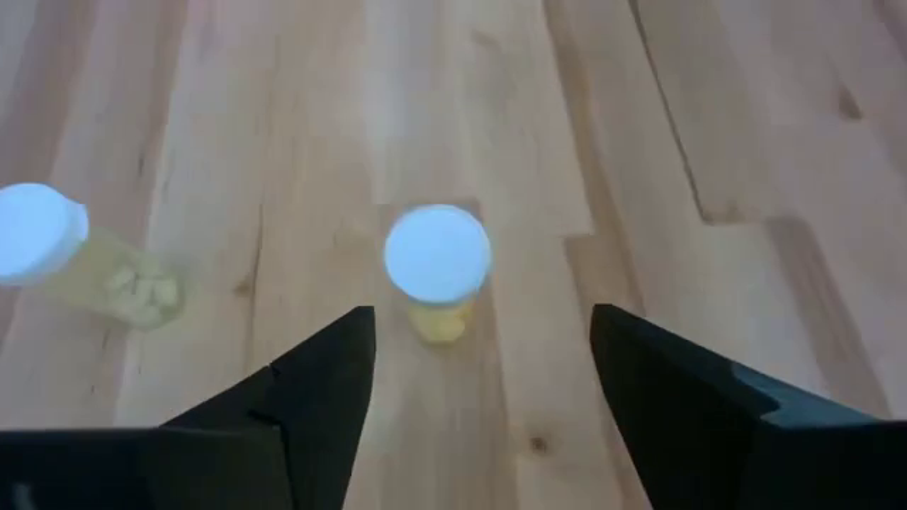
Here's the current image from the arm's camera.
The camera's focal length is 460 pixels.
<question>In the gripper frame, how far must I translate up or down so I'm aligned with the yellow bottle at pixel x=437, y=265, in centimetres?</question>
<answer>Up by 1.3 centimeters.</answer>
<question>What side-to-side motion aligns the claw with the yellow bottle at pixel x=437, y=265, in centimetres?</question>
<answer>Left by 1.4 centimeters.</answer>
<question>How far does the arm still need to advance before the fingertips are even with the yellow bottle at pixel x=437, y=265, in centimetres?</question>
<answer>0.8 centimeters.</answer>
